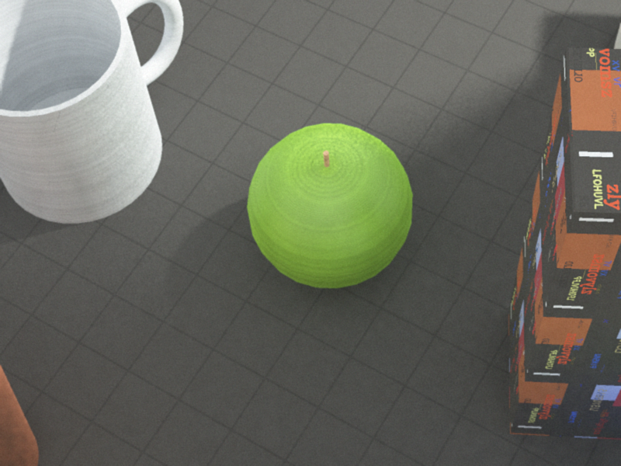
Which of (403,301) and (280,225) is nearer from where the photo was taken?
(280,225)

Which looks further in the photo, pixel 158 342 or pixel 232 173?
pixel 232 173

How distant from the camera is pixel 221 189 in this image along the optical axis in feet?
2.05

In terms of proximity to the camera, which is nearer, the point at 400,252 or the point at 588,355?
the point at 588,355

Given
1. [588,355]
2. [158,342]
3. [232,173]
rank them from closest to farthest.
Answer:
[588,355], [158,342], [232,173]

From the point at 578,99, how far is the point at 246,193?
0.878 feet

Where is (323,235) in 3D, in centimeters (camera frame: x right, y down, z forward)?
(0.6, 0.1, 53.6)

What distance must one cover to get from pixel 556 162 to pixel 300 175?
15.8cm

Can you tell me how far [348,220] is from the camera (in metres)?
0.53

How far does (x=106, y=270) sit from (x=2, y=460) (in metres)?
0.13

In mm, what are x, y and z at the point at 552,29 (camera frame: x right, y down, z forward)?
(139, -117, 666)

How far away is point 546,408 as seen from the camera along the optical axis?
1.698ft

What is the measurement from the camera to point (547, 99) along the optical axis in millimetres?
643

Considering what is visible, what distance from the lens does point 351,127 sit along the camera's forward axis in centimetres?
56.4

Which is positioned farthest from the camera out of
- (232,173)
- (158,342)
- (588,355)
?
(232,173)

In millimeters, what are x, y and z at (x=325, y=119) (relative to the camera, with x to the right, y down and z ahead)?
(8, -63, 644)

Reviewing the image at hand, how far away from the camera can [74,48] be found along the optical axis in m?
0.63

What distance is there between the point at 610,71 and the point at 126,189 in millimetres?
298

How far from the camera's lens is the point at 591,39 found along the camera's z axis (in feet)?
2.17

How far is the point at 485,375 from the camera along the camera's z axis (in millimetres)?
565

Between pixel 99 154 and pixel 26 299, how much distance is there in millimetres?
88

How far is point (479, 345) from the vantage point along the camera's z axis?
573mm

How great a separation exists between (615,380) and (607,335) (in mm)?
46
